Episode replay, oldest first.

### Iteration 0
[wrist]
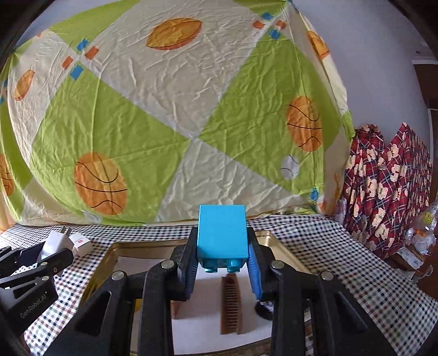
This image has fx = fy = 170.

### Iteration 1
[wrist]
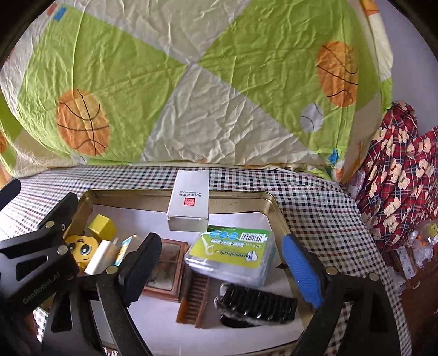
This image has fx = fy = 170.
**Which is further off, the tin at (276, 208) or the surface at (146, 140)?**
surface at (146, 140)

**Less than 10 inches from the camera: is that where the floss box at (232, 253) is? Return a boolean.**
True

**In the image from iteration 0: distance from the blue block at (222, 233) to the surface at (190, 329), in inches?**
6.0

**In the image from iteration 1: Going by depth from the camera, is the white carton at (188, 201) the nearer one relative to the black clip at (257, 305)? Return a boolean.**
False

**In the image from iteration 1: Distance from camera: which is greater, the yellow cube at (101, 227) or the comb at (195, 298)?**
yellow cube

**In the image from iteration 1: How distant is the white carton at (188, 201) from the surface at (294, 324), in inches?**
7.0

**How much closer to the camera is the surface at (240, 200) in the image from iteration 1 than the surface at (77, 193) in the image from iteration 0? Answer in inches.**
3.0

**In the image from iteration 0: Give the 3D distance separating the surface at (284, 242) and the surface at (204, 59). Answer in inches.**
18.1

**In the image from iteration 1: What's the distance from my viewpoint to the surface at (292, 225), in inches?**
10.0

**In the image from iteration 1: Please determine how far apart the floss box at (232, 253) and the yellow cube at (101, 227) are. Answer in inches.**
6.7

